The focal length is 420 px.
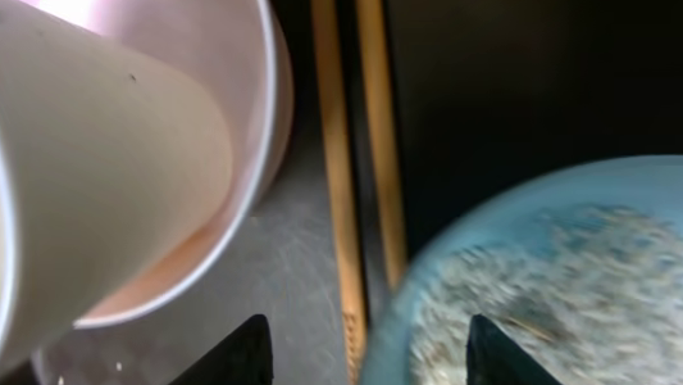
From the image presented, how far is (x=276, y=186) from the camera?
0.465 ft

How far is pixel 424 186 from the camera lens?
0.13m

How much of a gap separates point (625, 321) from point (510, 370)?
0.08 m

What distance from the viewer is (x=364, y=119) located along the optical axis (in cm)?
13.1

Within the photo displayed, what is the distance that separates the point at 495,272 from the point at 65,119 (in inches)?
4.54

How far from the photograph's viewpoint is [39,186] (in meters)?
0.06

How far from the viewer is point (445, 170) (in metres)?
0.13

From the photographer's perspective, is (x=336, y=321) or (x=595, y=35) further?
(x=336, y=321)

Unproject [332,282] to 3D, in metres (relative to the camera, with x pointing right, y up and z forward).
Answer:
(-0.003, -0.031, 0.142)

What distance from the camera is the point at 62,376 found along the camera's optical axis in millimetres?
173

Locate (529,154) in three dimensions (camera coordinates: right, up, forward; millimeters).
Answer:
(57, 11, 123)

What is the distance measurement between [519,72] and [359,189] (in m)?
0.06

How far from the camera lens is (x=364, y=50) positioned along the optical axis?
0.419 feet

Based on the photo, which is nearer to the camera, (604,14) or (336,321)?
(604,14)

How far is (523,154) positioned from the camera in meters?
0.12

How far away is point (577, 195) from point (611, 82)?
0.03 meters

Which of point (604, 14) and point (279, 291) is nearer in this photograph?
point (604, 14)

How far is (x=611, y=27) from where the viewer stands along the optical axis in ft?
0.37

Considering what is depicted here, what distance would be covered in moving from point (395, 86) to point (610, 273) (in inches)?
3.41

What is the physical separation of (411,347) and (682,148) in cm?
10.1

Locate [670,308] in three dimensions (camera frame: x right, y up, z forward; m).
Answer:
(0.098, -0.035, 0.117)
